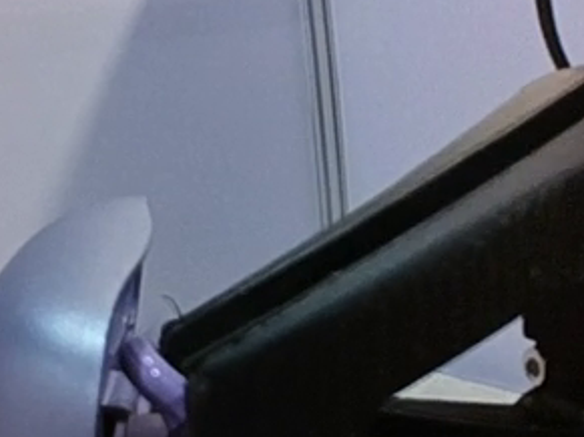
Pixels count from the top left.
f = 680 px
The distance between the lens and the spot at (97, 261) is 8.8cm.
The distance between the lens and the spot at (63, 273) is 8.4cm.
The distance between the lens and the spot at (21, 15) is 60.2cm.
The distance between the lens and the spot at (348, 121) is 98.1cm.
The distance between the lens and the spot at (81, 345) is 7.5cm.
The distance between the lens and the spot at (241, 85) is 85.4cm.
